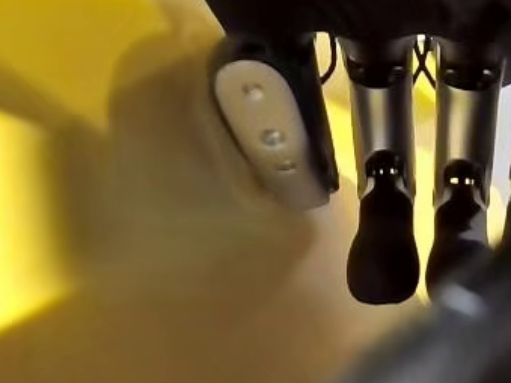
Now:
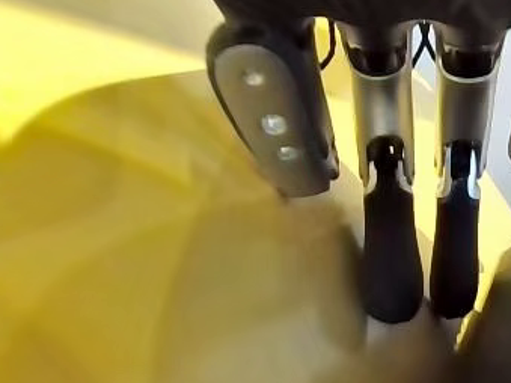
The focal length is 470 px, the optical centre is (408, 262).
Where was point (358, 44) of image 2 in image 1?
on the gripper
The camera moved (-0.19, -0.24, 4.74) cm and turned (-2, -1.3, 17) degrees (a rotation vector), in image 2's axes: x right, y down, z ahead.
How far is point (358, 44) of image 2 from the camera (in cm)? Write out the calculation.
In image 1: it moves with the camera, so can't triangulate
Depth ≈ 10.1 cm
